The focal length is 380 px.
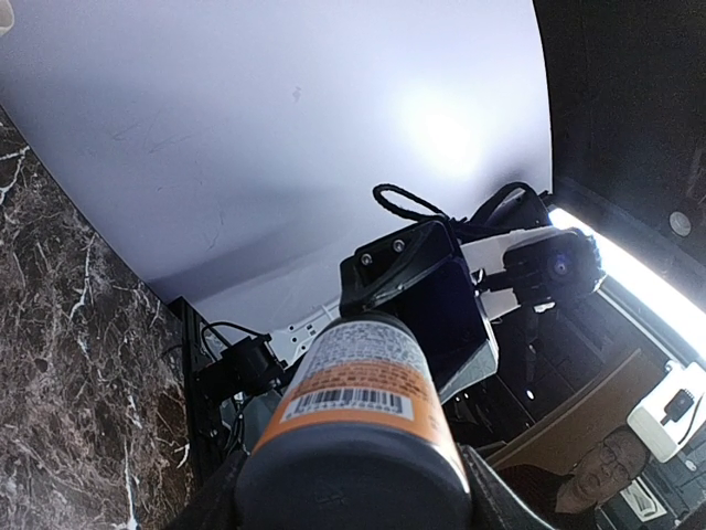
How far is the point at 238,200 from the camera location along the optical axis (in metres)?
0.653

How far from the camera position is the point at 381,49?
580mm

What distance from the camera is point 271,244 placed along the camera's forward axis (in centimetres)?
72.9

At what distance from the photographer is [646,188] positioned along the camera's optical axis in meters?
1.779

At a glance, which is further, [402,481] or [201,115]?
[201,115]

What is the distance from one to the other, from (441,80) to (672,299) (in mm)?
588

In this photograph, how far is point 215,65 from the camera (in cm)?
51.0

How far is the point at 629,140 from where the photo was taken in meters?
1.789

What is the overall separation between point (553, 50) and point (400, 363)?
291.3cm

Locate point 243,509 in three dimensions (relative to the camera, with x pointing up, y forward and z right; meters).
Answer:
(-0.050, 0.065, -0.021)

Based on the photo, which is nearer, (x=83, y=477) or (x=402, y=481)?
(x=402, y=481)

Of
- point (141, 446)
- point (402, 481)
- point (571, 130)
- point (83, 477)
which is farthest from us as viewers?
point (571, 130)

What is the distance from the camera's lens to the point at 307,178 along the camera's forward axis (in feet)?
2.220

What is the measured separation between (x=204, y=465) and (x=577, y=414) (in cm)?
252.5

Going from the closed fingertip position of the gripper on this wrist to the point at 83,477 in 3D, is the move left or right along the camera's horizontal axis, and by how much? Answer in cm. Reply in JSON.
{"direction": "left", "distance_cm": 23.8}

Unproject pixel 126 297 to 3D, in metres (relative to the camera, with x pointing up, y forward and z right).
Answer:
(-0.048, 0.510, -0.330)

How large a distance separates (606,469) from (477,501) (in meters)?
1.182

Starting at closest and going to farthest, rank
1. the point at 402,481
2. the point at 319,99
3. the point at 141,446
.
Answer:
the point at 402,481
the point at 141,446
the point at 319,99

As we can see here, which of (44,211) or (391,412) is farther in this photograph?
(44,211)

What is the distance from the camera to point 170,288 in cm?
69.9

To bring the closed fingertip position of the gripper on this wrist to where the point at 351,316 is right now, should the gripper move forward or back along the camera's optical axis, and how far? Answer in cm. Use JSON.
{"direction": "forward", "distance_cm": 5.3}

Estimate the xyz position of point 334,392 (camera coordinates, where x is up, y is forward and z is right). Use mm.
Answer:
(-28, 80, -2)

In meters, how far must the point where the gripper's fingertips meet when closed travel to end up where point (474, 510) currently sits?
0.036

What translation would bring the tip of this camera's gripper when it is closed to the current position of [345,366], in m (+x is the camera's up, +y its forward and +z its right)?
(0.029, 0.001, -0.002)

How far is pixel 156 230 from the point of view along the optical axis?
62.3cm

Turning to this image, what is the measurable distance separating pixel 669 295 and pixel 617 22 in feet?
6.509

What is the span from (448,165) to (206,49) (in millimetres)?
523
